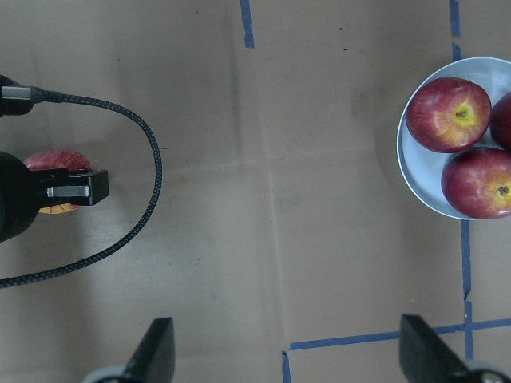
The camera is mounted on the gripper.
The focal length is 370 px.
[request] Tapping the plate at x=421, y=165 on its right edge sends it which way, away from the centre or toward the centre of the image?
a. toward the centre b. away from the centre
[reply] a.
[request] Which way should the camera turn, right or left, for the apple at x=449, y=111 to leave the frame before whatever is at the centre of the current view does?
a. right b. left
[reply] b.
